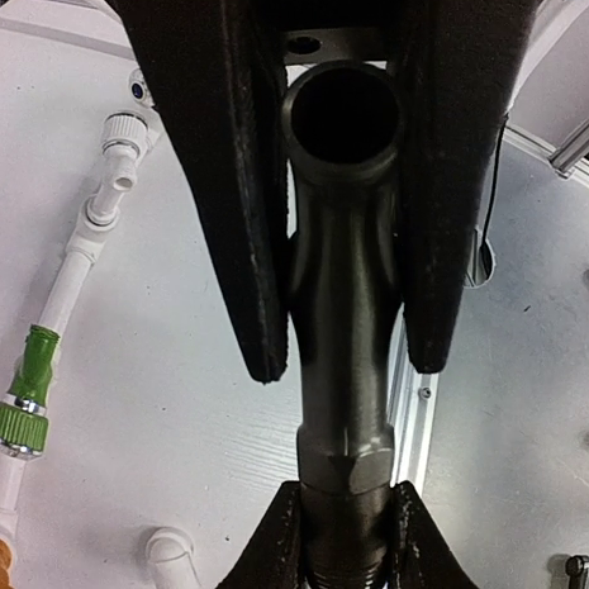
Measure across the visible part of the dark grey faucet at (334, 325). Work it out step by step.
True span ≈ 1.7 cm
Edges: (295, 327), (393, 323)
Apparent span = √((393 - 295)² + (327 - 323)²) = 98 px
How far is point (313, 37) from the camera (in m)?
0.089
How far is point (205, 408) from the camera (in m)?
0.352
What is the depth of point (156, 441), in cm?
32.4
